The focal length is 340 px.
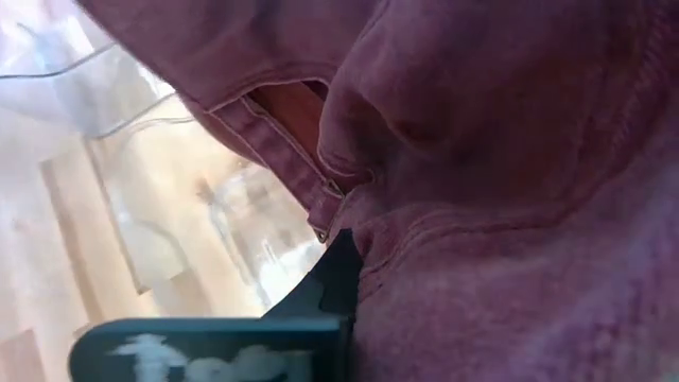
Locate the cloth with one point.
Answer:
(365,229)

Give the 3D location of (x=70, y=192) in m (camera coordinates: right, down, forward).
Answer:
(-0.241, 0.001, 0.308)

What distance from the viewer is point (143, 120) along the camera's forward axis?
32.3cm

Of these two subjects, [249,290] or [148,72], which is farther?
[148,72]

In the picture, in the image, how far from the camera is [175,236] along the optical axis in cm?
29.3

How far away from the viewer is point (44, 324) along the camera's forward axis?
0.28 m

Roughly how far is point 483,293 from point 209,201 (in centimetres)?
27.6

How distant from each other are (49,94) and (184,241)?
0.691 ft

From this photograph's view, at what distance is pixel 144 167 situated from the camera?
31.1 centimetres

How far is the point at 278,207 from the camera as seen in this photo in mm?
295

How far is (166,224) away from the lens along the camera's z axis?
296mm

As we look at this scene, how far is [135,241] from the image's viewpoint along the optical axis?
29.4 centimetres

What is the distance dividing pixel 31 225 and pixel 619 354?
0.40 m

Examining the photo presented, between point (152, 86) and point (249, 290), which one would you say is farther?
point (152, 86)

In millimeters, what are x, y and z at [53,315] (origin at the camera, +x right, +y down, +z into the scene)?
(-234, 102, 281)

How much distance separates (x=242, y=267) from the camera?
0.930 ft

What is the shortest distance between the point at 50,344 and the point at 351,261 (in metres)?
0.32
